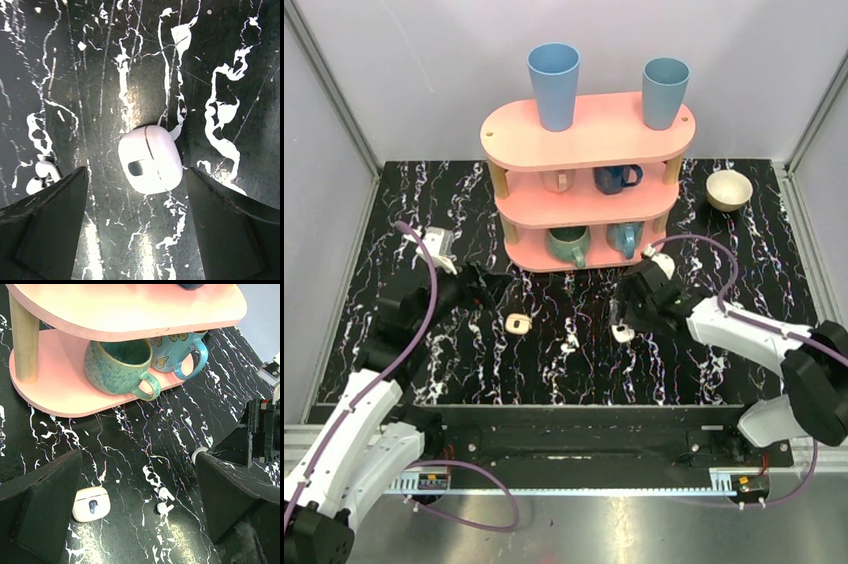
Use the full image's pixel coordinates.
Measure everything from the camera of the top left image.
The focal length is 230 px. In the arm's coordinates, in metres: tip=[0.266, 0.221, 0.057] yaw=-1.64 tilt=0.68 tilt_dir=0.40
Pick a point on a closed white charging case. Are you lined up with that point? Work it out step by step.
Closed white charging case: pixel (150, 158)
Spot straight below the gripper: (146, 161)
Offset right in the image: about 0.003 m
Offset up in the image: about 0.002 m
Image right, in the arm's axes = (cos(yaw), sin(yaw)) = (cos(-1.64), sin(-1.64)) = (-0.069, -0.998)
Image up, in the arm's axes = (-sin(yaw), cos(yaw)) = (0.998, -0.069)
Move = offset right * image right + offset up * image up = 0.003 * (-0.069, -0.998) + 0.002 * (0.998, -0.069) = (0.002, -0.003) m
New position = tip + move = (0.266, 0.221) + (0.002, -0.003) = (0.268, 0.218) m
Distance to move = sqrt(0.002^2 + (-0.003)^2) = 0.004 m
Lined up (within 0.02 m)? 0.004 < 0.02, so yes
